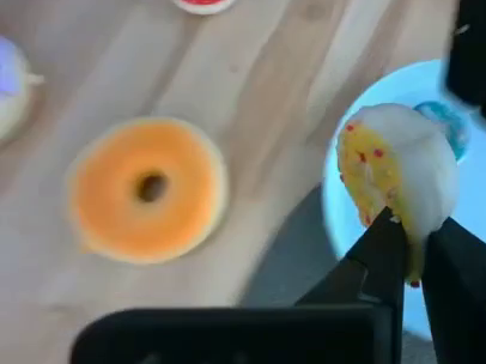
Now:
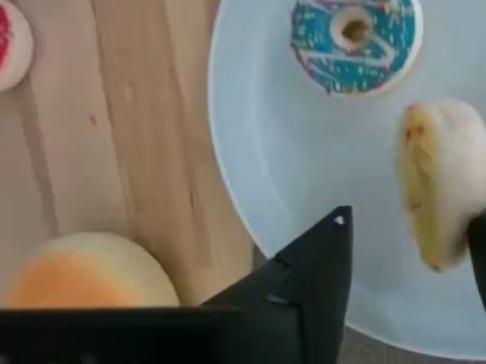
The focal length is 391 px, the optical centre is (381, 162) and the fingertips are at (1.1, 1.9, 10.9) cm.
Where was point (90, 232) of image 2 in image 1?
[197, 127]
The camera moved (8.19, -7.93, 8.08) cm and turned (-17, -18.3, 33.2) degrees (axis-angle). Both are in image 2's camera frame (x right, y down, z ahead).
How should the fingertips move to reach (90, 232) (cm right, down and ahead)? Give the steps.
In image 1: (197, 127)
Lens distortion: small
Without the rotation = (197, 127) rotated by (17, 18.3, -33.2) degrees = (303, 88)
Parallax in x = 303 − 90 = 213 px
Pixels from centre = 303 − 381 = -78 px
Depth = (focal length × move right − pixels from centre × move ahead) / parallax = (391 × 8.19 − (-78) × 8.08) / 213 = (3202.29 − (-630.24)) / 213 = 3832.53 / 213 = 18.0 cm
Right of the camera ≈ -13.6 cm
Down from the camera ≈ 3.3 cm
From the fingertips = (right, down, depth) − fingertips = (-13.6, 3.3, 18.0) − (1.1, 1.9, 10.9) = (-14.7, 1.4, 7.1) cm
Is that point where the fingertips would close? no
